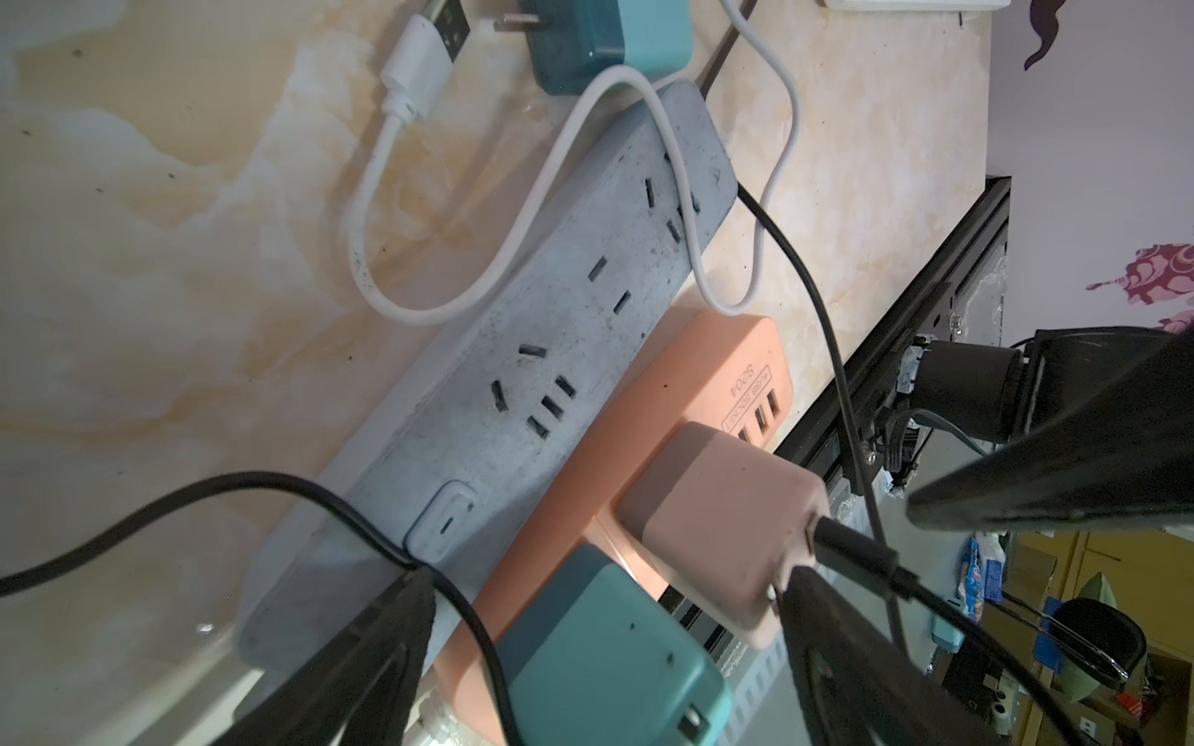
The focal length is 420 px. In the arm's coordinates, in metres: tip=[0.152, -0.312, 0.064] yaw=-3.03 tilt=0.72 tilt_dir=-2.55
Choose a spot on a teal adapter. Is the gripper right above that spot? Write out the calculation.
Teal adapter: pixel (607, 652)
Spot straight below the gripper: (538, 541)
Error right in the picture ≈ -0.001 m
Error up in the picture ≈ -0.009 m
Picture right, in the arm's axes = (cos(yaw), sin(yaw)) = (cos(-3.03), sin(-3.03)) = (-0.994, -0.111)
Picture up, in the arm's axes = (-sin(yaw), cos(yaw)) = (0.111, -0.994)
Move = error right × picture right + error up × picture up = -0.001 × (-0.994, -0.111) + (-0.009) × (0.111, -0.994) = (0.000, 0.009) m
New position = tip + move = (0.152, -0.312) + (0.000, 0.009) = (0.152, -0.303) m
Length of the move = √(0.000² + 0.009²) = 0.009 m
Lined up (within 0.02 m)? 0.009 < 0.02, so yes
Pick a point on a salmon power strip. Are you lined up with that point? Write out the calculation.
Salmon power strip: pixel (704, 375)
Spot straight below the gripper: (538, 541)
Error right in the picture ≈ 0.069 m
Error up in the picture ≈ 0.037 m
Picture right, in the arm's axes = (cos(yaw), sin(yaw)) = (cos(-3.03), sin(-3.03)) = (-0.994, -0.111)
Picture up, in the arm's axes = (-sin(yaw), cos(yaw)) = (0.111, -0.994)
Move = error right × picture right + error up × picture up = 0.069 × (-0.994, -0.111) + 0.037 × (0.111, -0.994) = (-0.064, -0.044) m
New position = tip + move = (0.152, -0.312) + (-0.064, -0.044) = (0.088, -0.356) m
Length of the move = √((-0.064)² + (-0.044)²) = 0.078 m
Lined up (within 0.02 m)? 0.078 ≥ 0.02, so no
